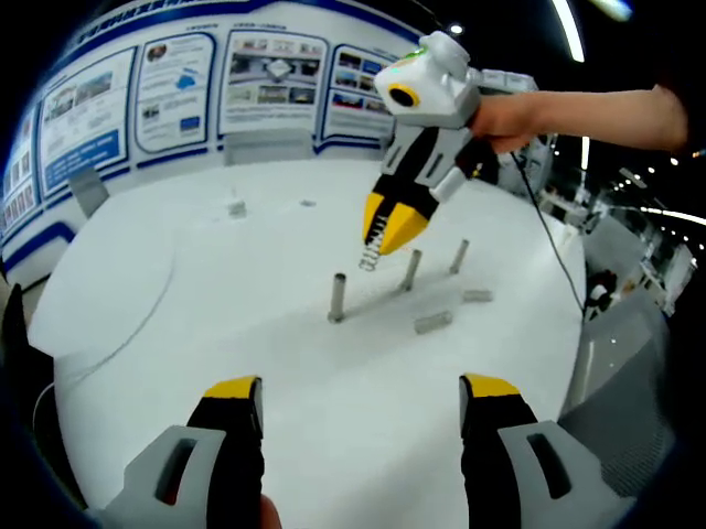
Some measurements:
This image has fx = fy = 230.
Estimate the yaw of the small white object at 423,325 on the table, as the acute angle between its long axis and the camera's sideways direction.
19°
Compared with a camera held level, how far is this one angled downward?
34°
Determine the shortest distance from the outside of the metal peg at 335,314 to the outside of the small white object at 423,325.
3.1 inches
